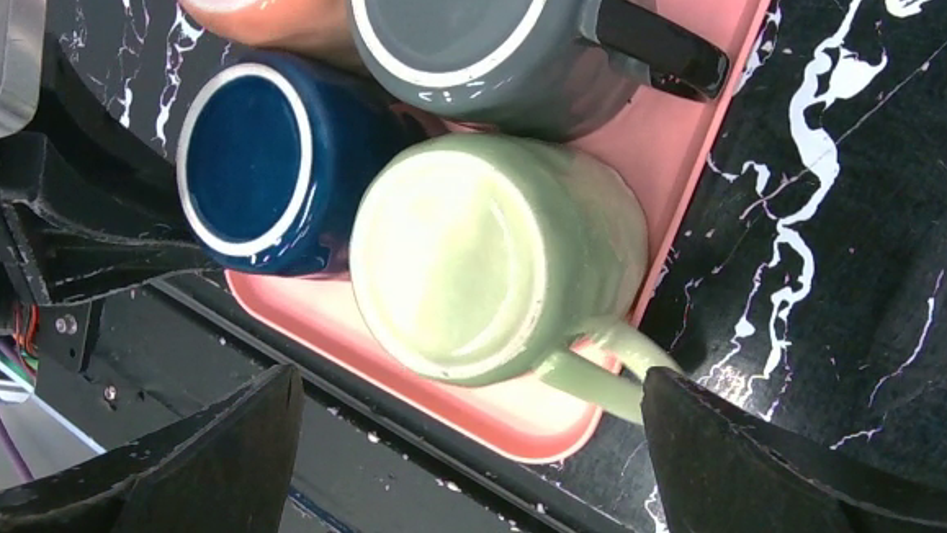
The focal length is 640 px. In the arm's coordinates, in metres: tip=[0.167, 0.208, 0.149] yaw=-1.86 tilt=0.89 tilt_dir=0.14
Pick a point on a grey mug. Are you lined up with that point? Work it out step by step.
Grey mug: at (471, 10)
Where the gripper would land if it went straight down: (546, 346)
Offset right in the picture ≈ -0.021 m
Offset up in the picture ≈ 0.100 m
Picture right, in the arm's axes = (cos(yaw), sin(yaw)) = (cos(-1.86), sin(-1.86)) = (-0.285, -0.958)
Picture up, in the arm's axes = (-sin(yaw), cos(yaw)) = (0.958, -0.285)
Move = offset right × picture right + offset up × picture up = -0.021 × (-0.285, -0.958) + 0.100 × (0.958, -0.285) = (0.102, -0.008) m
Goal = tip + move = (0.167, 0.208) + (0.102, -0.008) = (0.269, 0.200) m
Length of the move = √(0.102² + (-0.008)²) = 0.102 m
Lined up (within 0.02 m)? 0.102 ≥ 0.02, so no
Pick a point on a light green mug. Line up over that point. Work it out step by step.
Light green mug: at (496, 255)
Where the gripper would land if it went straight down: (546, 346)
Offset right in the picture ≈ -0.013 m
Offset up in the picture ≈ 0.027 m
Picture right, in the arm's axes = (cos(yaw), sin(yaw)) = (cos(-1.86), sin(-1.86)) = (-0.285, -0.958)
Picture up, in the arm's axes = (-sin(yaw), cos(yaw)) = (0.958, -0.285)
Move = offset right × picture right + offset up × picture up = -0.013 × (-0.285, -0.958) + 0.027 × (0.958, -0.285) = (0.030, 0.005) m
Goal = tip + move = (0.167, 0.208) + (0.030, 0.005) = (0.197, 0.213) m
Length of the move = √(0.030² + 0.005²) = 0.030 m
Lined up to begin with (within 0.02 m)? 0.030 ≥ 0.02, so no
